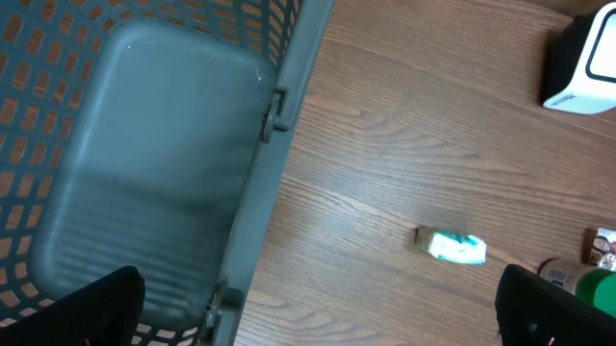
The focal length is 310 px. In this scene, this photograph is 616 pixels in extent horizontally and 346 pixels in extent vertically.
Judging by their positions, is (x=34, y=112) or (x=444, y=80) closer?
(x=34, y=112)

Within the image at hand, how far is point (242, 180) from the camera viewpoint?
40.2cm

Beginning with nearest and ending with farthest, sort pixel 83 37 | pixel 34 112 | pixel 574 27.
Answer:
1. pixel 34 112
2. pixel 83 37
3. pixel 574 27

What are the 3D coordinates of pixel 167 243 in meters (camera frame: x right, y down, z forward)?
(-0.178, 0.087, 0.390)

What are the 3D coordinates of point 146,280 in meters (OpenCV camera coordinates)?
(-0.203, 0.132, 0.386)

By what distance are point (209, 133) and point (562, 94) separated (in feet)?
1.57

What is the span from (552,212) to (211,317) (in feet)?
1.68

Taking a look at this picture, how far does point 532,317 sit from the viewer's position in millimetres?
79

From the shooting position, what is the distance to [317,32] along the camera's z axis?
157 mm

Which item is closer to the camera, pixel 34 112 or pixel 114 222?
pixel 34 112

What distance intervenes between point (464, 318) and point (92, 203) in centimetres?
51.9

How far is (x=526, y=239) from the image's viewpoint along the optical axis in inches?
17.80

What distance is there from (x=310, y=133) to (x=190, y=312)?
281 millimetres

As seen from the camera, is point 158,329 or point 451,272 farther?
point 451,272

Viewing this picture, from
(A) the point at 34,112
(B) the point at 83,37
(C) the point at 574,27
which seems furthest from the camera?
(C) the point at 574,27

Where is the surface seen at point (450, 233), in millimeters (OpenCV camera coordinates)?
(201, 84, 445)

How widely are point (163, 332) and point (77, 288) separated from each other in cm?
11.9

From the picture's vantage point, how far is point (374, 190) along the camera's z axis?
1.448 ft

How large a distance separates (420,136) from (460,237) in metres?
0.15

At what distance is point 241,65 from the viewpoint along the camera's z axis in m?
0.41

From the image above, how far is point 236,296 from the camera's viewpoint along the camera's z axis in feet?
0.50

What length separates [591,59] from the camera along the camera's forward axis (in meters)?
0.40

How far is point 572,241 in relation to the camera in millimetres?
457
